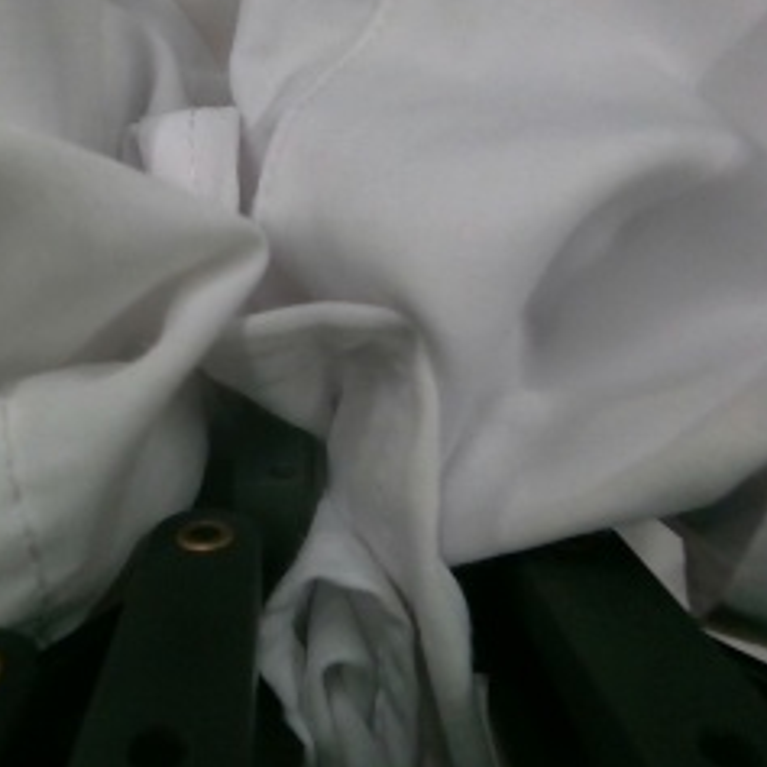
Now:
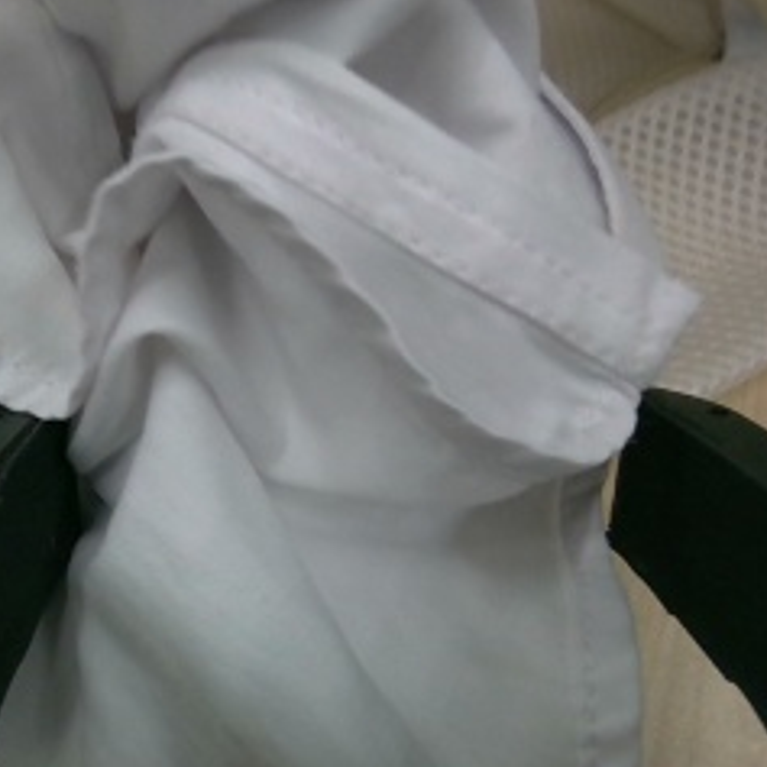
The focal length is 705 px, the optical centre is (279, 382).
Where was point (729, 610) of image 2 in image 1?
on the gripper
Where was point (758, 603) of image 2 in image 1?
on the gripper
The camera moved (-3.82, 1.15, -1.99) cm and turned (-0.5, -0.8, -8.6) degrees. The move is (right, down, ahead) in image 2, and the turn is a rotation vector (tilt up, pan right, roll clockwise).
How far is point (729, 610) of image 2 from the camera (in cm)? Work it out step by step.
Same point in image 1: it moves with the camera, so can't triangulate
Depth ≈ 7.1 cm
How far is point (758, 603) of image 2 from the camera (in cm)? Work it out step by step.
Same point in image 1: it moves with the camera, so can't triangulate
Depth ≈ 6.7 cm
